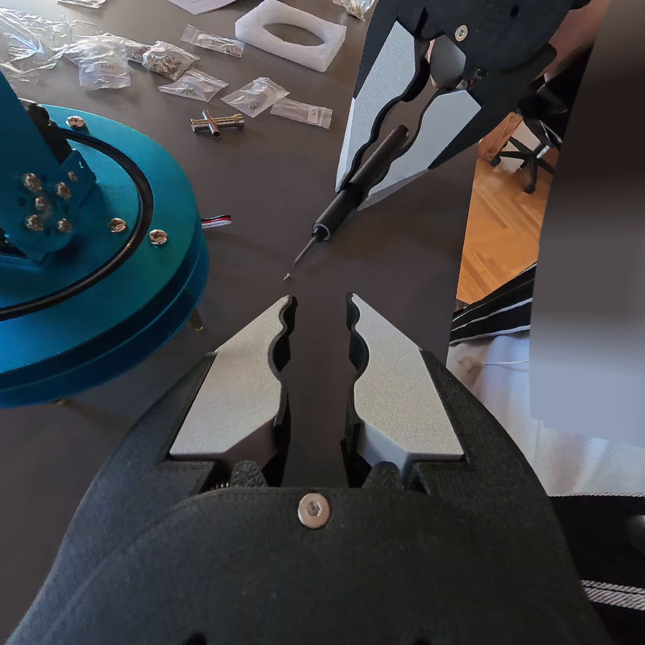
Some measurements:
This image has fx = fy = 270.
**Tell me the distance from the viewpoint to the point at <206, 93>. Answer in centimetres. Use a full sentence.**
Seen from the camera, the point at <206, 93> lies at a depth of 26.8 centimetres.

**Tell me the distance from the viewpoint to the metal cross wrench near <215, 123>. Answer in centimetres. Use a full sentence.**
Seen from the camera, the metal cross wrench near <215, 123> lies at a depth of 24.1 centimetres.

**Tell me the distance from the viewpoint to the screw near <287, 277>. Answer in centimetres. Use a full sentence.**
Seen from the camera, the screw near <287, 277> lies at a depth of 19.1 centimetres.

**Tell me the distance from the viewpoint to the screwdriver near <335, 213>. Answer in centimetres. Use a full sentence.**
Seen from the camera, the screwdriver near <335, 213> lies at a depth of 20.9 centimetres.

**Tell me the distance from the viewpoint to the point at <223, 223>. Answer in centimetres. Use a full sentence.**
Seen from the camera, the point at <223, 223> lies at a depth of 18.9 centimetres.

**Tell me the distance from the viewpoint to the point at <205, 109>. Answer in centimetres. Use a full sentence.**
Seen from the camera, the point at <205, 109> lies at a depth of 25.8 centimetres.

